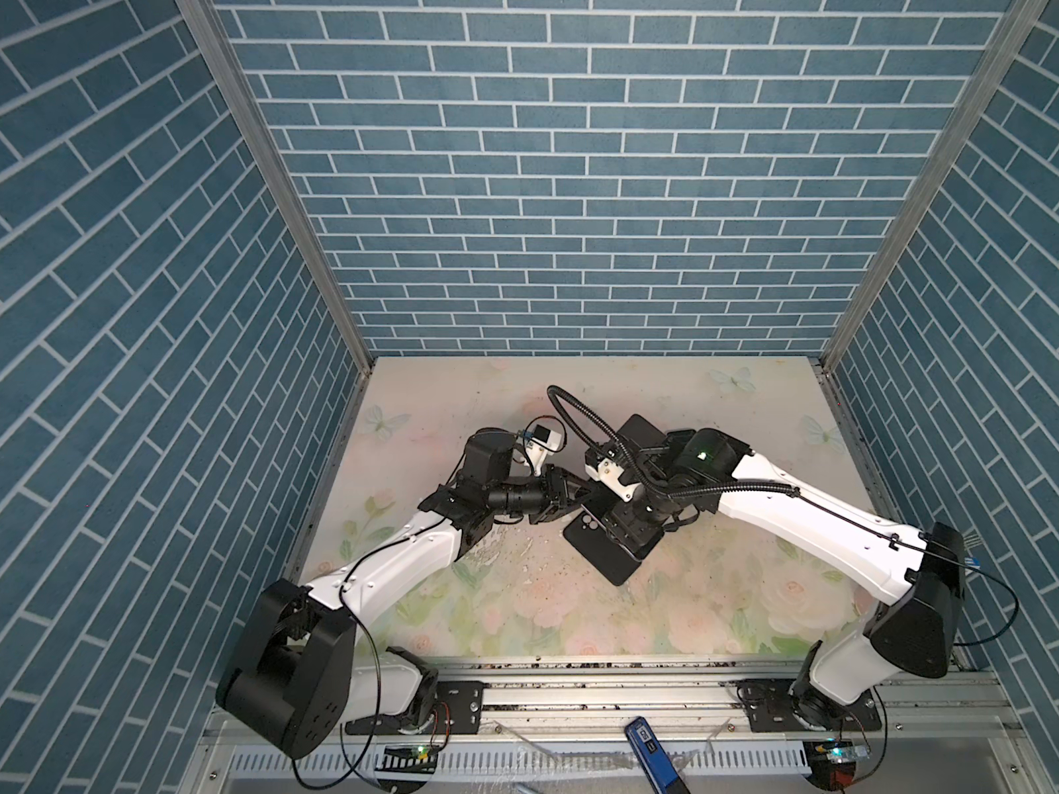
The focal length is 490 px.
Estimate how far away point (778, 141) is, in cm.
86.4
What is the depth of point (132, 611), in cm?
60.9
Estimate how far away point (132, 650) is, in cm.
61.5
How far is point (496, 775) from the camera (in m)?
0.700
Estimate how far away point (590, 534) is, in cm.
94.3
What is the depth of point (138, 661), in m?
0.621
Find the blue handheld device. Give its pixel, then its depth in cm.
(661, 773), 69.3 cm
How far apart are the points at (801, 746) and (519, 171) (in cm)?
105.7
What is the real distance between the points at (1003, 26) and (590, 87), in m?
0.627
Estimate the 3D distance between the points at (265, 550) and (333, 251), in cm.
60.8
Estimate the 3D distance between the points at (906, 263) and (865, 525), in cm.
78.4
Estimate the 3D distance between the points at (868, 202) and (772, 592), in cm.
77.0
